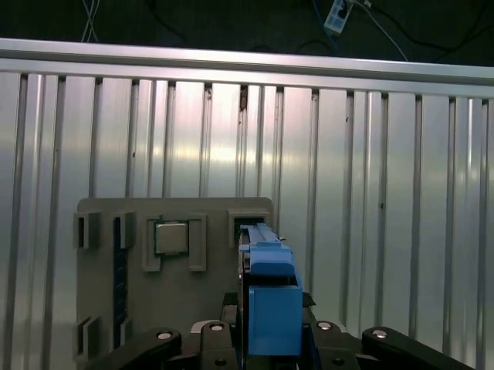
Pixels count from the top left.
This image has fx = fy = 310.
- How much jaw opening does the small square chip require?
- Around 32 mm
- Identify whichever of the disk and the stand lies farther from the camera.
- The stand
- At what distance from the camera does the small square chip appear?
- Around 314 mm
